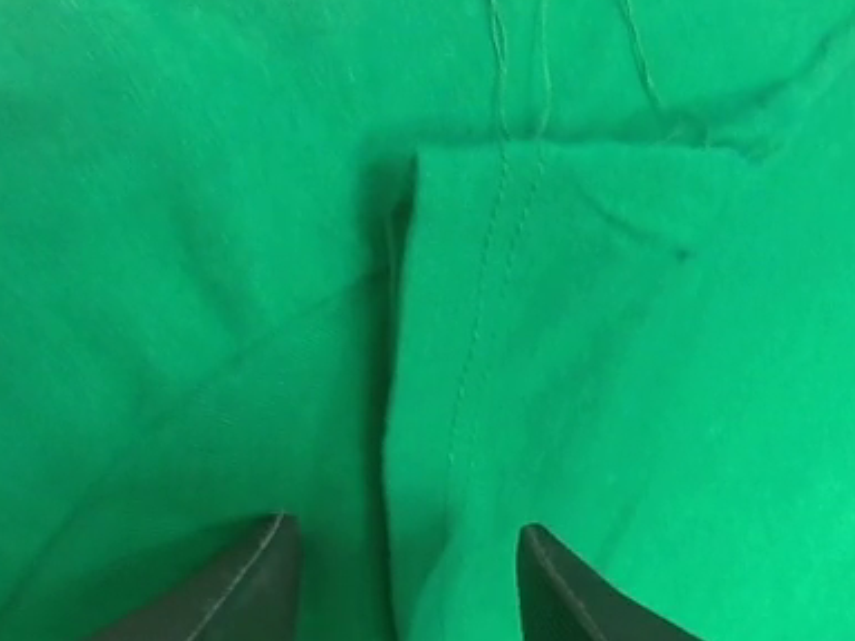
In image terms, is the green t-shirt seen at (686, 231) left of the end effector? Reply YES or NO.
NO.
Tell me how much farther the gripper must advance to line up with the green t-shirt. (Unit: inches) Roughly is fine. Just the number.
3
